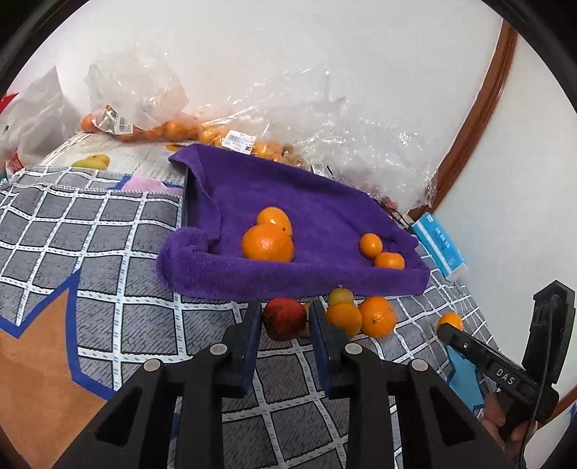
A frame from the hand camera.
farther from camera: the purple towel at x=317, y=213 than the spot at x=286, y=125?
no
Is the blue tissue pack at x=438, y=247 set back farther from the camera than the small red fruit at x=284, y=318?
yes
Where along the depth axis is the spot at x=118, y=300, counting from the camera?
112 millimetres
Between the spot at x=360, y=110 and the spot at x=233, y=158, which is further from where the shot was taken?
the spot at x=360, y=110
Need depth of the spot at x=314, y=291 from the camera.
185 millimetres
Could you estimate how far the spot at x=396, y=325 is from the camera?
218 millimetres
